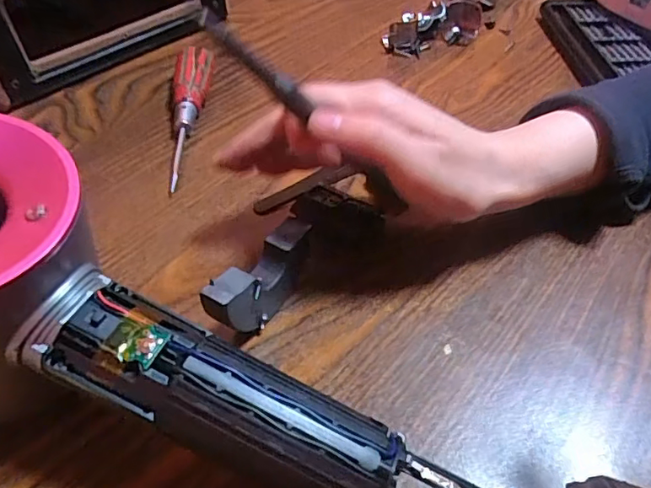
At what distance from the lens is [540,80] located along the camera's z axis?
15.75 inches

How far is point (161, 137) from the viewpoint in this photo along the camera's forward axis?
0.358 m

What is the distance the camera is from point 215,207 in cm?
30.9

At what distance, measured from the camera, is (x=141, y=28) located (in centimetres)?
42.3

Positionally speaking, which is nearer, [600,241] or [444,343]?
[444,343]

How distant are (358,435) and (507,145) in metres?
0.161

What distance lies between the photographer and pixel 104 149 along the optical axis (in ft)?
1.145

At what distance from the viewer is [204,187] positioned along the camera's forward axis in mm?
319

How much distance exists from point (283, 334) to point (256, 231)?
0.230 ft

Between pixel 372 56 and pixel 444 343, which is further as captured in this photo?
pixel 372 56

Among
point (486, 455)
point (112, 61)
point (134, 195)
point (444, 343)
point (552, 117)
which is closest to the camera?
point (486, 455)

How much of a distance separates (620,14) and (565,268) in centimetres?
29.4

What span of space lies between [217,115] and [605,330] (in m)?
0.277

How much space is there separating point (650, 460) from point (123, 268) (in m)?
0.253

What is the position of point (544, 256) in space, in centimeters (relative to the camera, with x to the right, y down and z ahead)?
(11.8, 0.7, 27.5)

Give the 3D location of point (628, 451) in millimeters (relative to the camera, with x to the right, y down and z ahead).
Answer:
(120, 82, 204)

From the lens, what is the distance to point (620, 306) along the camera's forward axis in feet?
0.824

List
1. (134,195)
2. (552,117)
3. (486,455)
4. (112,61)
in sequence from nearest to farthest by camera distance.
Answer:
1. (486,455)
2. (552,117)
3. (134,195)
4. (112,61)

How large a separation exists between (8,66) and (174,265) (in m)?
0.203

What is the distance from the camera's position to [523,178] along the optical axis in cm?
24.5

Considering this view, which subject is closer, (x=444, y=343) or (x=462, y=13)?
(x=444, y=343)

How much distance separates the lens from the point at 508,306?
0.254 meters

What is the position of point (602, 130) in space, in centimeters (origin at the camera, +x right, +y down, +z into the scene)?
(13.9, -5.7, 25.2)
